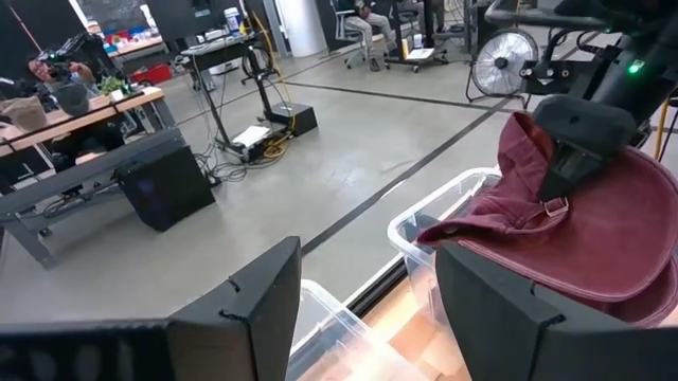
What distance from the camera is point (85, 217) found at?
2.933 metres

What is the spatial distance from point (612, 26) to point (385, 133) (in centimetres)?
279.8

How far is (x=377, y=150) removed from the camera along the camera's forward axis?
9.142 ft

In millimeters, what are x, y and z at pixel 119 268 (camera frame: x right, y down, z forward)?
(-1449, 487, 2210)

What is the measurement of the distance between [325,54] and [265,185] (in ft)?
12.992

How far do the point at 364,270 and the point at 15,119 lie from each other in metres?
2.271

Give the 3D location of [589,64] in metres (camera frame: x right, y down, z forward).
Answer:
(0.216, -0.113, 0.296)

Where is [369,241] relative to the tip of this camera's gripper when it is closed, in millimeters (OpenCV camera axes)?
(141, 250, 1802)

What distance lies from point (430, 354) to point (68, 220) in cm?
354.2

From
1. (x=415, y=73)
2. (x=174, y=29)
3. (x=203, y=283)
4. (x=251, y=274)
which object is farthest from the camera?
(x=415, y=73)

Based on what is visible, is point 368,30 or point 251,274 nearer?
point 251,274

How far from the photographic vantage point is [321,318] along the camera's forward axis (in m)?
0.370

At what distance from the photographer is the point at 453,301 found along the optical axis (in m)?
0.093

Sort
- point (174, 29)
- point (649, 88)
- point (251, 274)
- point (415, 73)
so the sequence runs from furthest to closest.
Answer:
point (415, 73), point (174, 29), point (649, 88), point (251, 274)

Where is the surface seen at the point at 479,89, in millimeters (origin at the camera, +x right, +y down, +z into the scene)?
(1227, -930, 3048)

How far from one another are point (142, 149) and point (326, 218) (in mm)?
1434

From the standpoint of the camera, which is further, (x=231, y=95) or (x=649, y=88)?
(x=231, y=95)

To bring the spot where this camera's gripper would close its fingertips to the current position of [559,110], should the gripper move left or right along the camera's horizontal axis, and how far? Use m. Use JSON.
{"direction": "right", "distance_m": 0.161}

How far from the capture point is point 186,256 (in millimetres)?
2161

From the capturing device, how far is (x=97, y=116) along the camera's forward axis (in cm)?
229.7

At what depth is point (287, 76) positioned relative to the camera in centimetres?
527.9

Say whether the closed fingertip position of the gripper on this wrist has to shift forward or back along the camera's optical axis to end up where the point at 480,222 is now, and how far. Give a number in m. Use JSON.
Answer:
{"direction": "forward", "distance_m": 0.224}

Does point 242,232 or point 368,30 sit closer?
point 242,232

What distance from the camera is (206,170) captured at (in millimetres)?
2833

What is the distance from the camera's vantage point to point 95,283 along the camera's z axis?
2.138m

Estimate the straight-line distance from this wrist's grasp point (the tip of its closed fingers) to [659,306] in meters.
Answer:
0.289

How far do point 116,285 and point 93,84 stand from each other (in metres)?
1.458
